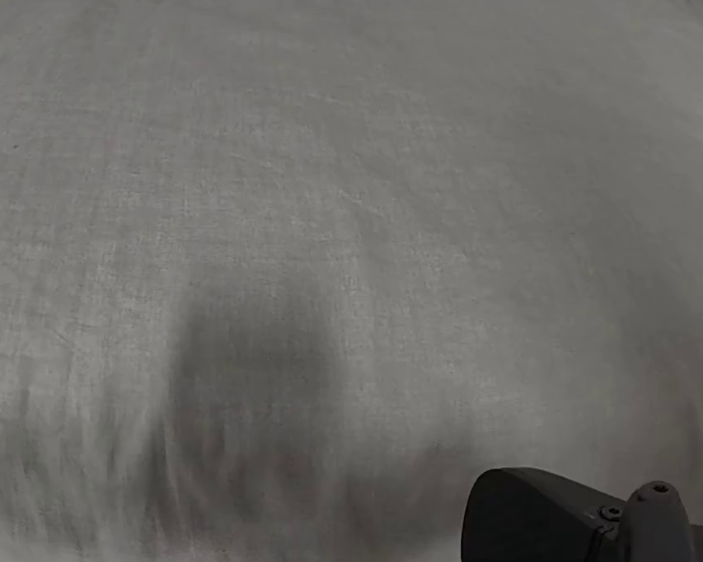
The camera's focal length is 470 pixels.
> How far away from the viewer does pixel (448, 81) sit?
24.4 cm
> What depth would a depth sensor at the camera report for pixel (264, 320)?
13.9 cm
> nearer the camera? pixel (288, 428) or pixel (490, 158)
Pixel (288, 428)
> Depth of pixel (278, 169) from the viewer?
17.6 cm
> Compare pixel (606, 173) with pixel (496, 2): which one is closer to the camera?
Pixel (606, 173)
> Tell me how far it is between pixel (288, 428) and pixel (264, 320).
3.4 cm
